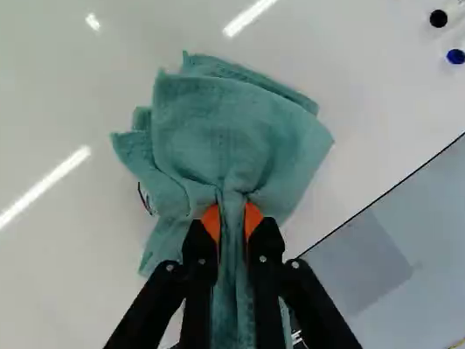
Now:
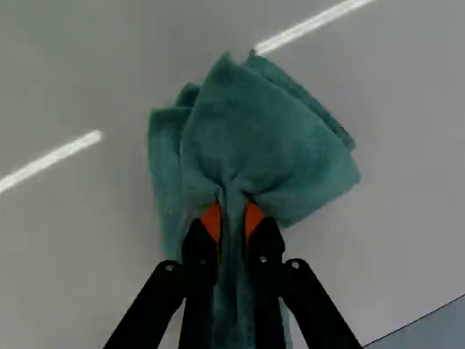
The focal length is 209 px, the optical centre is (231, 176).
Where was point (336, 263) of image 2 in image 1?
hidden
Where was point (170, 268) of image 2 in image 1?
on the gripper
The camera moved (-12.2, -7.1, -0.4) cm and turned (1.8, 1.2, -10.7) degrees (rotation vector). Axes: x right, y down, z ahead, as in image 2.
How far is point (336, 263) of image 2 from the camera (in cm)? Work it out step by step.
In image 1: hidden, so can't triangulate
Depth ~ 21.6 cm
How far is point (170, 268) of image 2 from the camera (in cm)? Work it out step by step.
In image 1: it moves with the camera, so can't triangulate
Depth ~ 12.3 cm
